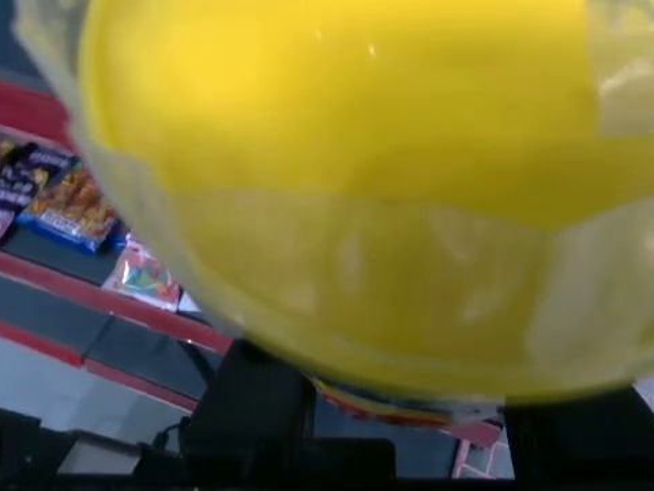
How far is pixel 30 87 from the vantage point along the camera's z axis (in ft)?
1.166

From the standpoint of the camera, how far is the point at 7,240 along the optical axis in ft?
2.576

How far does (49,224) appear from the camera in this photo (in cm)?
76.9

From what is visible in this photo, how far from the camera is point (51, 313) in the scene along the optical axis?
1.159 metres

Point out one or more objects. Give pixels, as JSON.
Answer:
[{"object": "yellow-lidded chip can", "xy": [408, 177]}]

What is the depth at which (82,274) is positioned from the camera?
74.5cm

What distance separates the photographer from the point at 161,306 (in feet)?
2.341

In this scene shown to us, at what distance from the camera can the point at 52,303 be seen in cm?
117.1

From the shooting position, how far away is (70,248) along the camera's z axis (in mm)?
767
